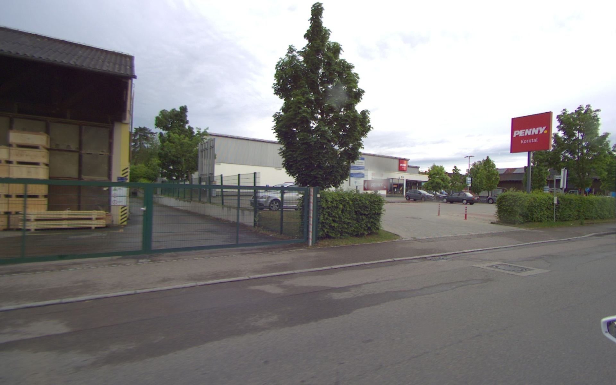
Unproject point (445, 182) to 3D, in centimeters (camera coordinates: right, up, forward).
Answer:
(1717, 156, 4005)

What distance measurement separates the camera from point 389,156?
60205mm

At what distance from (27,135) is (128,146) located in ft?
12.1

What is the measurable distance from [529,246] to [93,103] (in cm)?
1758

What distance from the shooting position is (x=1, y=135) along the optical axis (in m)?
11.8

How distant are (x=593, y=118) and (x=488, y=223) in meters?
12.4

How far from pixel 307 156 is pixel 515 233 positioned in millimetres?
9283

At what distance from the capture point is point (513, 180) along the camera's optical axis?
2788 inches

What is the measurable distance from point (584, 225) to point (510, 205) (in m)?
3.96

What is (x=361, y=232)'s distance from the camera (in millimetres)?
11516

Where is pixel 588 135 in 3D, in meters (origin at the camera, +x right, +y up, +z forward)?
(19.72, 4.03, 22.43)

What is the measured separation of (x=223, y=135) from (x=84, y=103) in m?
30.8

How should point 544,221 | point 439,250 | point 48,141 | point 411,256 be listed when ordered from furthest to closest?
point 544,221 > point 48,141 > point 439,250 > point 411,256

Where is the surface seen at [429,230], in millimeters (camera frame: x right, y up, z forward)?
(4850, -1403, 12871)

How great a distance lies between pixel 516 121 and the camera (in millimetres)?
18758

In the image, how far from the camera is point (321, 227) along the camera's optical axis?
10.6 metres

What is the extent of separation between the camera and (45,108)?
12.5m

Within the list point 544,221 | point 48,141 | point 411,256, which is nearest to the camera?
point 411,256

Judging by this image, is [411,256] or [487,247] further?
[487,247]

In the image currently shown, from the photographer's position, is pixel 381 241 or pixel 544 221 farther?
pixel 544 221

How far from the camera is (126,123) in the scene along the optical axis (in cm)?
1398

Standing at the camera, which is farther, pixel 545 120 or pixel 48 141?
pixel 545 120

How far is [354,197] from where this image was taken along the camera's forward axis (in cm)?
1116
